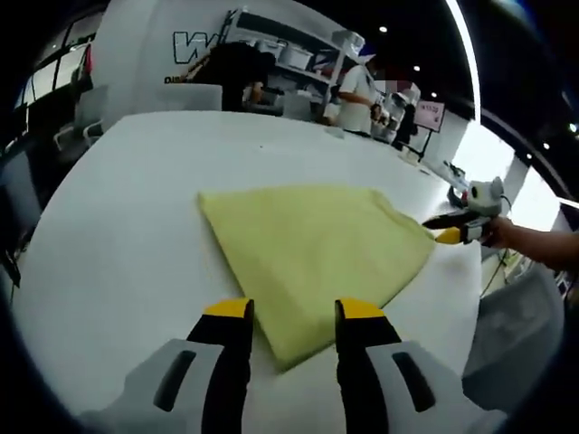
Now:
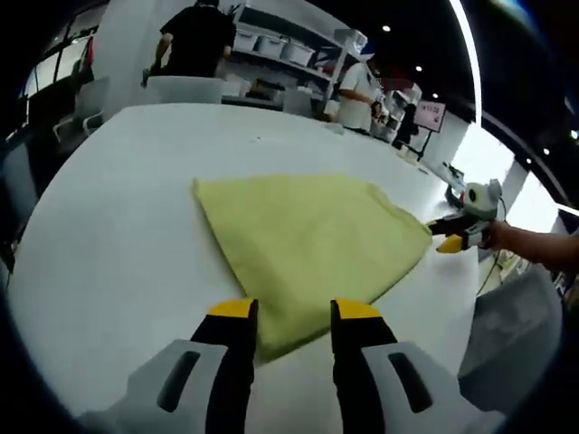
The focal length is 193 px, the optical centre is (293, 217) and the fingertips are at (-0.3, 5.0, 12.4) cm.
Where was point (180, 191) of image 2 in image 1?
[184, 204]
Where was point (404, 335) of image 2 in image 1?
[408, 335]
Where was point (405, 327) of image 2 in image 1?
[409, 330]
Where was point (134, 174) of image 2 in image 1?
[137, 189]
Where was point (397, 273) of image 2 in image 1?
[401, 281]
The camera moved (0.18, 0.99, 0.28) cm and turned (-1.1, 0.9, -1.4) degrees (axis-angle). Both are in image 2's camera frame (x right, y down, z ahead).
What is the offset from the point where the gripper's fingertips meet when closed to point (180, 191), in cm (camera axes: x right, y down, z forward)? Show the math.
In image 1: (184, 204)
Lens distortion: too large to triangulate
Depth: about 20.9 cm
Right of the camera: about -14.2 cm
Down from the camera: about -3.2 cm
From the fingertips = (right, down, depth) - fingertips = (-14.2, -3.2, 20.9) - (-0.3, 5.0, 12.4) = (-13.9, -8.2, 8.5) cm
Is that point where the fingertips would close? no
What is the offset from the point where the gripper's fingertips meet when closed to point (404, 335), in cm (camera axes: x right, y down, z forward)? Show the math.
In image 1: (408, 335)
Lens distortion: too large to triangulate
Depth: about 13.8 cm
Right of the camera: about 10.9 cm
Down from the camera: about 11.6 cm
From the fingertips = (right, down, depth) - fingertips = (10.9, 11.6, 13.8) - (-0.3, 5.0, 12.4) = (11.2, 6.6, 1.4) cm
Is that point where the fingertips would close? no
